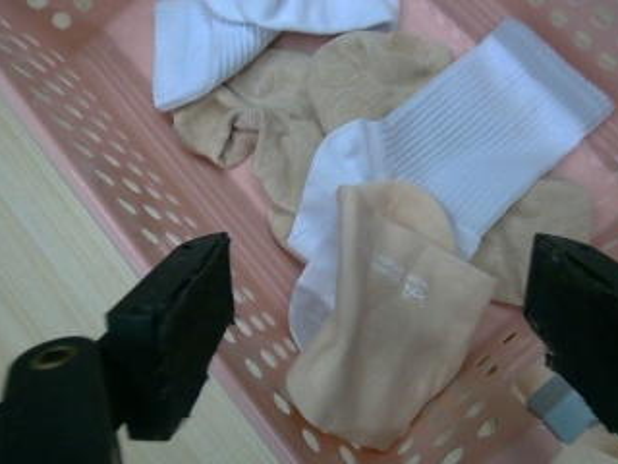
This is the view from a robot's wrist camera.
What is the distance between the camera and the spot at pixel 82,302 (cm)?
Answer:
Its depth is about 23.4cm.
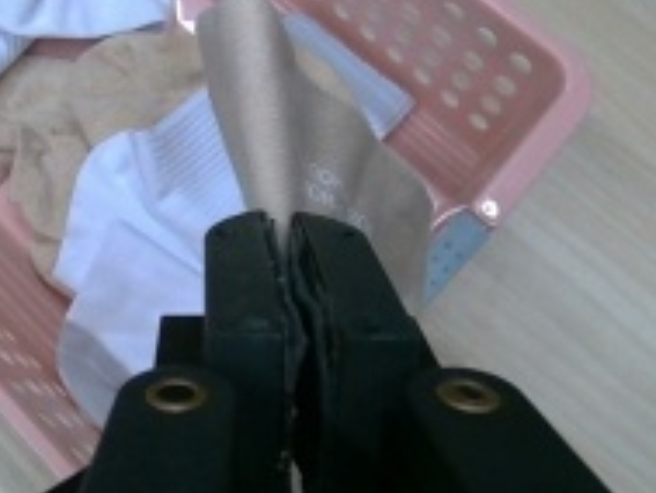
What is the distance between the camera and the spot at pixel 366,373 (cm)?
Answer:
Its depth is about 7.8cm.
